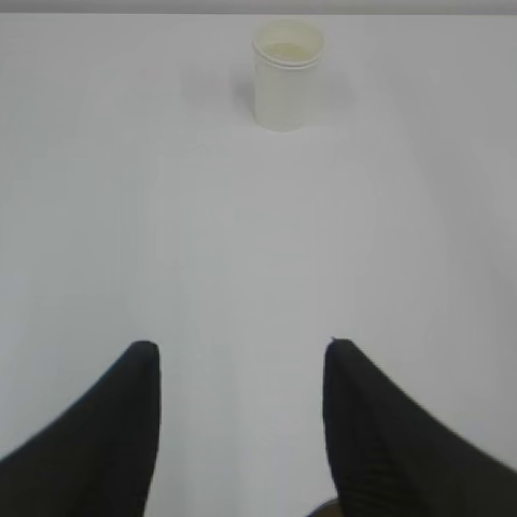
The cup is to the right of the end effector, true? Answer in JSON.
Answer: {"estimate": true}
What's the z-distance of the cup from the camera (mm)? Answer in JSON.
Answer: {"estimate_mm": 508}
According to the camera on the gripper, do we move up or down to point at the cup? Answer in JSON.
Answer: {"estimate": "up"}
